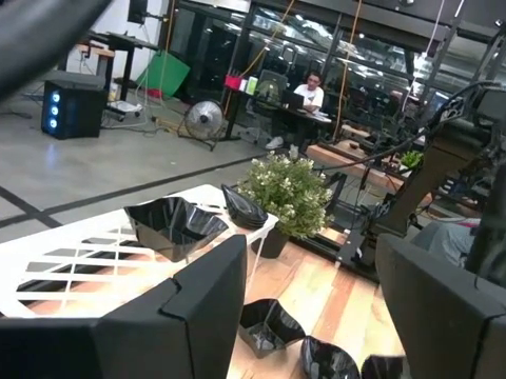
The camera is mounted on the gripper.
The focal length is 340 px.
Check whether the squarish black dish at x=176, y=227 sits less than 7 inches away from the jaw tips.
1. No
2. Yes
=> 1.
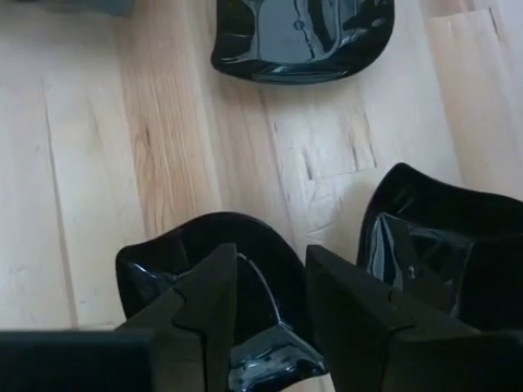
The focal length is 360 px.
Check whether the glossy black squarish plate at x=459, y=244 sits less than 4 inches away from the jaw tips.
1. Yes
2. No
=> 2.
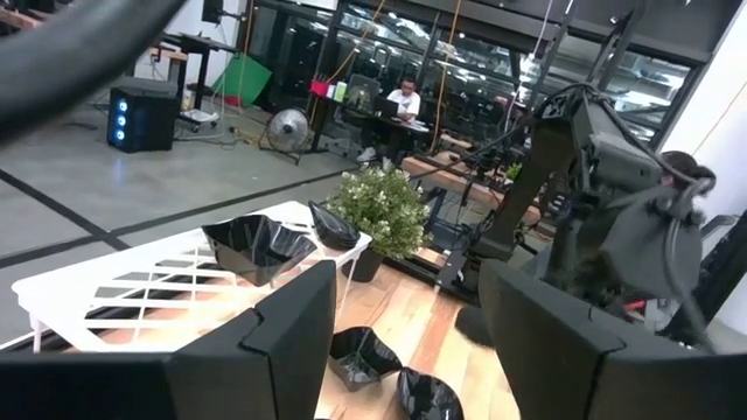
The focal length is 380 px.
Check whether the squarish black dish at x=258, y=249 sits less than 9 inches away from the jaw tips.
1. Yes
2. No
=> 2.
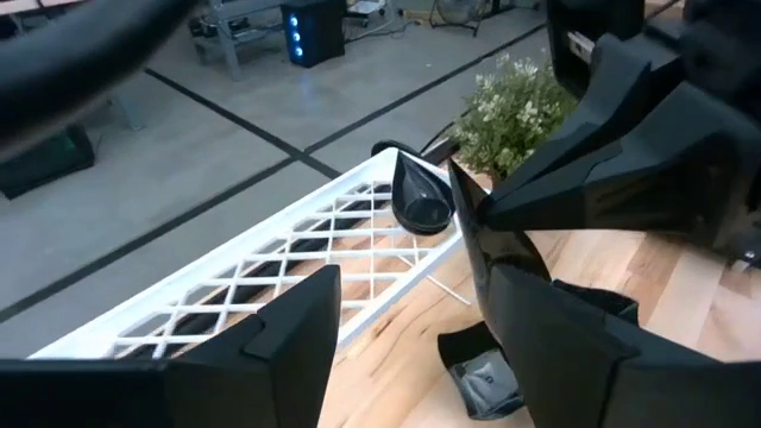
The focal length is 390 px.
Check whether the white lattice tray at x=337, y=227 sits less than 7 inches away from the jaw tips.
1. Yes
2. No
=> 2.
